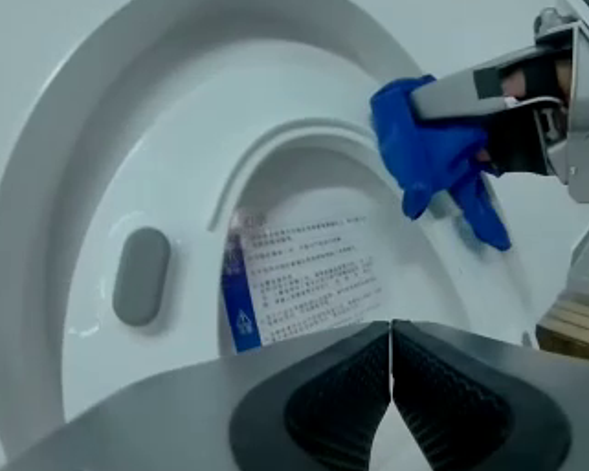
the camera and the cloth at (430, 162) less than 7cm apart? Return JSON.
Answer: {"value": false}
How much farther than the spot at pixel (536, 162) is the spot at pixel (366, 288) from the camera in cm? Return JSON.
Answer: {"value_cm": 9.1}
From where this photo was taken, how far away is the printed label at (312, 272) in cm? Return JSON.
Answer: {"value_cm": 22.1}
Which is closer: the spot at pixel (525, 226), the spot at pixel (331, 123)? Return JSON.
Answer: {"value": "spot at pixel (331, 123)"}
What's the z-distance of the spot at pixel (333, 99) from the camera in cm? Return JSON.
Answer: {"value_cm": 22.8}
From the camera, how far is the spot at pixel (283, 281) in cm? Return JSON.
Answer: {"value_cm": 21.0}
How far back from the lens is the spot at pixel (391, 66) in cm? Return JSON.
Answer: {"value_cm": 23.0}
